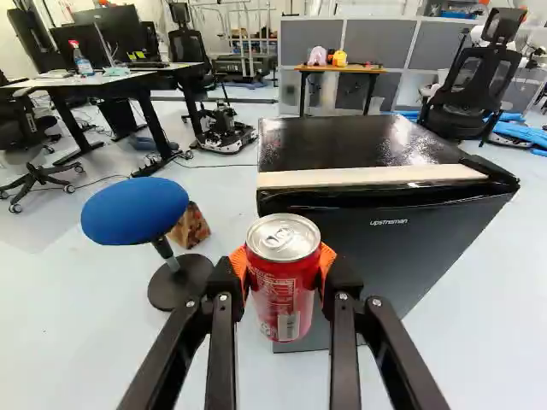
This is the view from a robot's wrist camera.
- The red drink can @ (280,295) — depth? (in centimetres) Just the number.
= 14.6
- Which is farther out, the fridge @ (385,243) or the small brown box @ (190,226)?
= small brown box
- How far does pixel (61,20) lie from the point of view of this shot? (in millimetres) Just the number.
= 4319
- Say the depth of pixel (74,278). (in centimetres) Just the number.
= 109.7
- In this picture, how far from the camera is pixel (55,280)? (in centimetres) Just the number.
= 108.9
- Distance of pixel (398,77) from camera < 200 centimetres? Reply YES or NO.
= NO
